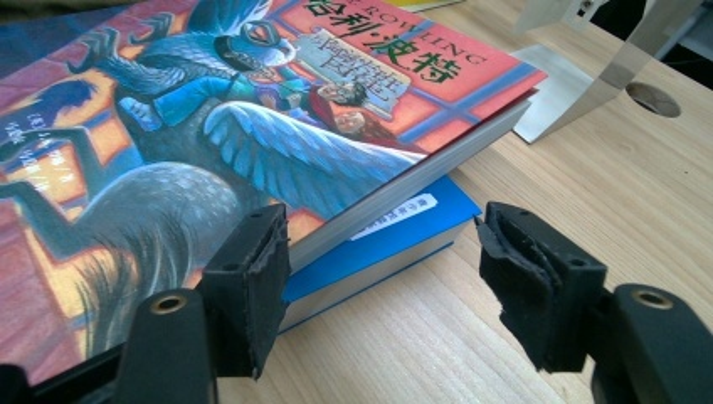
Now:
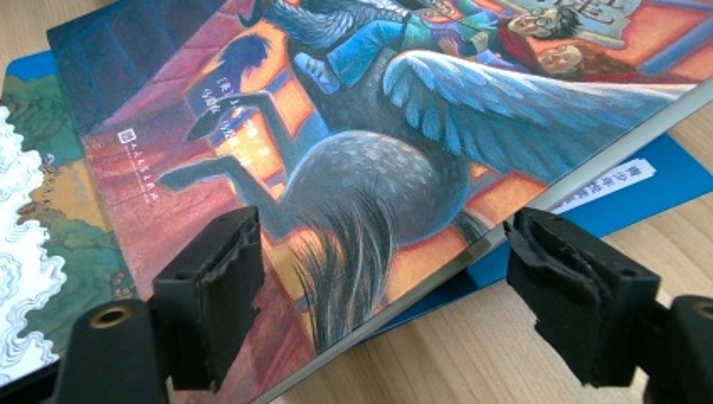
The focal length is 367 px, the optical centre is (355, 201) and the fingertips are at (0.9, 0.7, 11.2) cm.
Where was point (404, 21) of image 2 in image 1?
[232, 78]
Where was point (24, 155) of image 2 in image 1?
out of view
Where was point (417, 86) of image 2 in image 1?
[236, 129]
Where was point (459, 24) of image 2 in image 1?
[280, 86]
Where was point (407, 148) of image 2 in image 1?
[218, 181]
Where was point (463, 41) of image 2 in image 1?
[280, 98]
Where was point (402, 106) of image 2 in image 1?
[220, 145]
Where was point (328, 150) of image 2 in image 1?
[139, 178]
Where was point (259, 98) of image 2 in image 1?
[74, 132]
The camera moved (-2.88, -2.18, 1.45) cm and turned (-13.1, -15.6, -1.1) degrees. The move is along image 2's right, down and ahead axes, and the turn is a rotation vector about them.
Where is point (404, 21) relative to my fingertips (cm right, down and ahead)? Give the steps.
Same point in image 1: (232, 78)
Lens distortion: small
Without the rotation = (232, 78) rotated by (13.1, 15.6, 1.1) degrees = (333, -17)
Disparity in x = 333 - 404 = -71 px
Pixels from centre = 333 - 355 = -22 px
Depth = (focal length * move right - pixels from centre * move ahead) / disparity = (367 * (-2.88) - (-22) * 1.45) / (-71) = (-1056.96 - (-31.9)) / (-71) = -1025.06 / (-71) = 14.4 cm
Right of the camera = (x - centre x) * depth / focal length = (404 - 355) * 14.4 / 367 = 1.9 cm
Down from the camera = (y - centre y) * depth / focal length = (21 - 201) * 14.4 / 367 = -7.1 cm
From the fingertips = (right, down, depth) - fingertips = (1.9, -7.1, 14.4) - (0.9, 0.7, 11.2) = (1.0, -7.8, 3.2) cm
Between the fingers? no
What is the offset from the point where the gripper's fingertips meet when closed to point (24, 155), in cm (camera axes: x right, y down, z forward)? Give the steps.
Same point in image 1: out of view, so can't triangulate
Depth by eye ~ 13.9 cm
Right of the camera ~ -12.7 cm
Down from the camera ~ -1.8 cm
From the fingertips = (right, down, depth) - fingertips = (-12.7, -1.8, 13.9) - (0.9, 0.7, 11.2) = (-13.6, -2.5, 2.7) cm
Between the fingers? no
